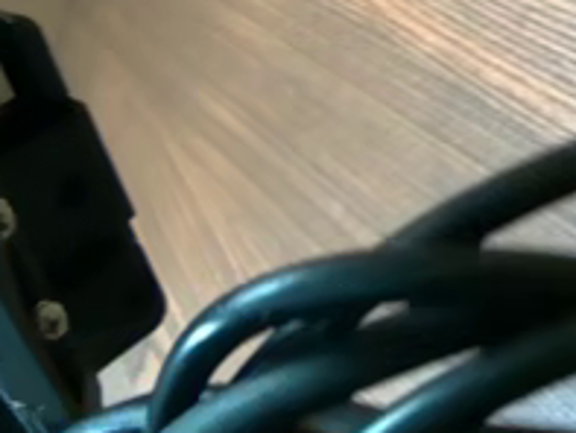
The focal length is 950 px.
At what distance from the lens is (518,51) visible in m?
0.287

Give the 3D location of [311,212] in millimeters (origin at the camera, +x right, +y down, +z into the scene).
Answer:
(10, -2, 394)

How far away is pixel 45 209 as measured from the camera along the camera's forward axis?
0.601 feet

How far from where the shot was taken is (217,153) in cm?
48.5

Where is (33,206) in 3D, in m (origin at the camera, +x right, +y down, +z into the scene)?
(-0.049, -0.002, 0.182)

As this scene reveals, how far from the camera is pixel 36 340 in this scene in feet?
0.396

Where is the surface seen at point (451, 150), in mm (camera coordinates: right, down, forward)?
(54, -22, 313)

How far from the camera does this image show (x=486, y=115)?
11.77 inches

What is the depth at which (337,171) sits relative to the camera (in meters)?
0.378

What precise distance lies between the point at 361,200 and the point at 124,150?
293mm

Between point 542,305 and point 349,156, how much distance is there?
0.289 meters

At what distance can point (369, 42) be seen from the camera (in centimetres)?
36.2

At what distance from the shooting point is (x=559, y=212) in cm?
26.8

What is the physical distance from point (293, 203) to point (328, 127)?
0.131 feet

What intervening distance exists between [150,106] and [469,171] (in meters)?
0.317

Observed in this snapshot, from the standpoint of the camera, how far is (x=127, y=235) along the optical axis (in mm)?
190
